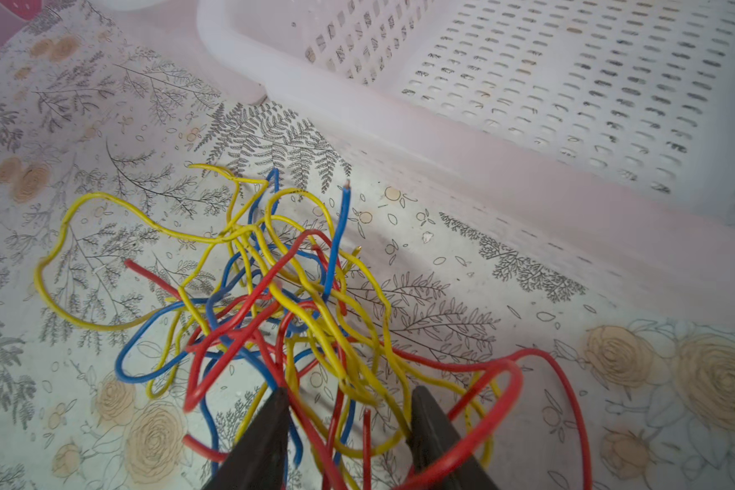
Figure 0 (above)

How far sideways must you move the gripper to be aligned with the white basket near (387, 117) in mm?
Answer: Right 12 millimeters
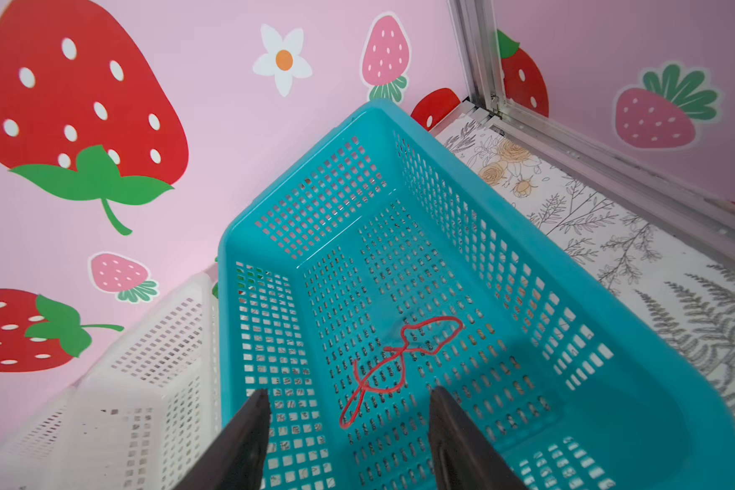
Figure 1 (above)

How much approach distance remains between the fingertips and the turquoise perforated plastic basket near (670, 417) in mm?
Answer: Approximately 10 millimeters
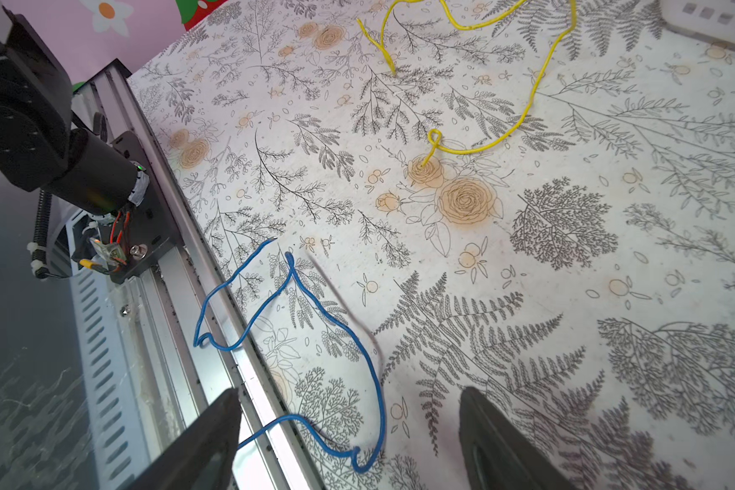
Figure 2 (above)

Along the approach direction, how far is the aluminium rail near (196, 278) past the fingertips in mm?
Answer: Approximately 152 millimeters
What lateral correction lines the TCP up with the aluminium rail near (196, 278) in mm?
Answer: Left 135 millimeters
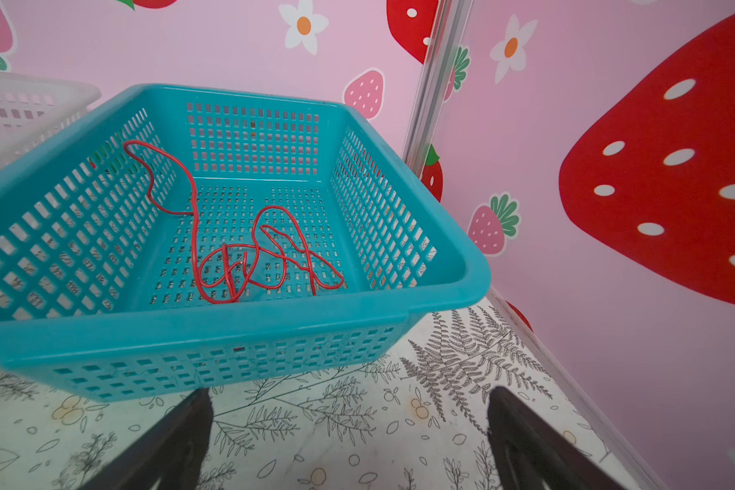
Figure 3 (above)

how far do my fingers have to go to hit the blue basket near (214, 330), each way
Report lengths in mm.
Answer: Left 48 millimeters; up 15 millimeters; forward 17 millimeters
